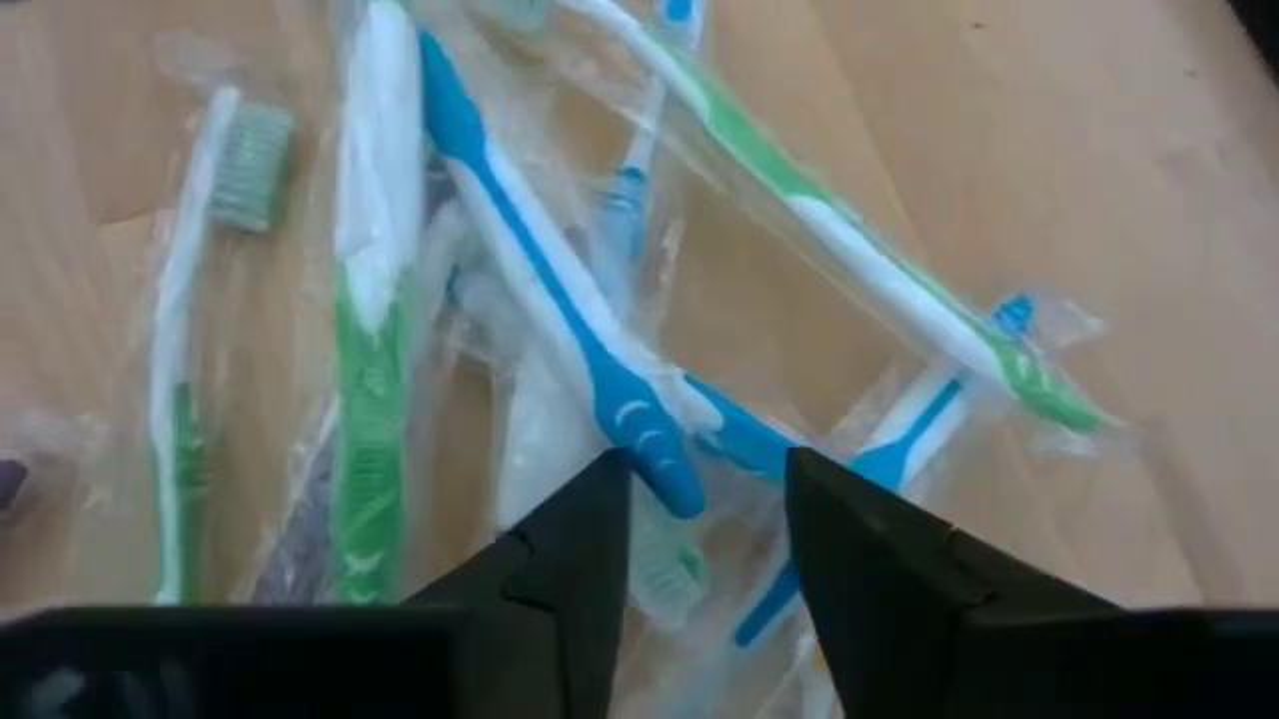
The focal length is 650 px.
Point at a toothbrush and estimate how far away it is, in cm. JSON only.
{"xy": [380, 150], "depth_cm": 11.9}
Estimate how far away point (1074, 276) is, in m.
0.179
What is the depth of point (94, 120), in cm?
13.9
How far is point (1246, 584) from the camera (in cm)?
16.6
